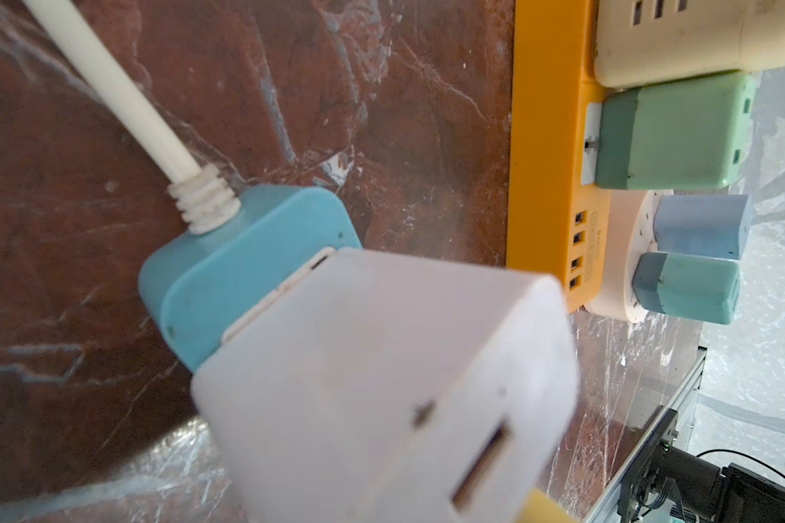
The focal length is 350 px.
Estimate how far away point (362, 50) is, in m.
0.118
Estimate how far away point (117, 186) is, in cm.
8.4
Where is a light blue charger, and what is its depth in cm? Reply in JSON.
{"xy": [209, 276], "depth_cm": 6.7}
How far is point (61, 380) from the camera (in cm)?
8.3
